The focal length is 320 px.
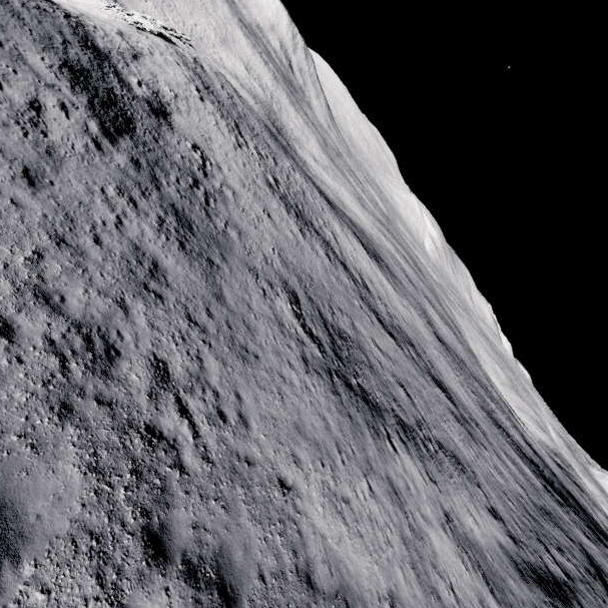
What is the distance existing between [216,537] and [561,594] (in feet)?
82.0

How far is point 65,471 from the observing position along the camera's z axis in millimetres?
5680

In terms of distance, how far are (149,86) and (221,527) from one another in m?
23.6

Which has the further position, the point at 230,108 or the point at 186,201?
the point at 230,108

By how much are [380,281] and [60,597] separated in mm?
40283

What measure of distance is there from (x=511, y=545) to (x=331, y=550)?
17.3 meters

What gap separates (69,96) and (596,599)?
4396 centimetres

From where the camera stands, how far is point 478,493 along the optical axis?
2091 cm

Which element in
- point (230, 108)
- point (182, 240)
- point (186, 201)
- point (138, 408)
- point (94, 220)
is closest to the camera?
point (138, 408)

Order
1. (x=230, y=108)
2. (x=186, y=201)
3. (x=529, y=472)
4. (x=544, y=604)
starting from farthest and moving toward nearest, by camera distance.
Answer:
1. (x=529, y=472)
2. (x=230, y=108)
3. (x=544, y=604)
4. (x=186, y=201)

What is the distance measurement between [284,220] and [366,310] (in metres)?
10.5

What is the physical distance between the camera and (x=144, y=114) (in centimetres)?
1710

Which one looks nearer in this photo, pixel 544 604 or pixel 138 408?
pixel 138 408

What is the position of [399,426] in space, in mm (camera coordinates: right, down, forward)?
(5338, 6841, 17945)

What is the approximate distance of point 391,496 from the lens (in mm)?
12972

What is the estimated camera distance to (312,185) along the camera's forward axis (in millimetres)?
44047

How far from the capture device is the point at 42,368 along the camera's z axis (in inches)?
255

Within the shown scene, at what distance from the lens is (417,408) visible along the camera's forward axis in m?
22.3

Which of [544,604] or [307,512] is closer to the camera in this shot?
[307,512]

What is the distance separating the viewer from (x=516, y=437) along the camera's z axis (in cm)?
5164

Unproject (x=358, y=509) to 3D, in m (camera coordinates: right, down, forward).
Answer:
(1.86, 7.02, 10.95)

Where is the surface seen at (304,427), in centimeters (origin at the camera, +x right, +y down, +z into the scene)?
(1, 445, 1156)

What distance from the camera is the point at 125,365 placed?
26.0 ft
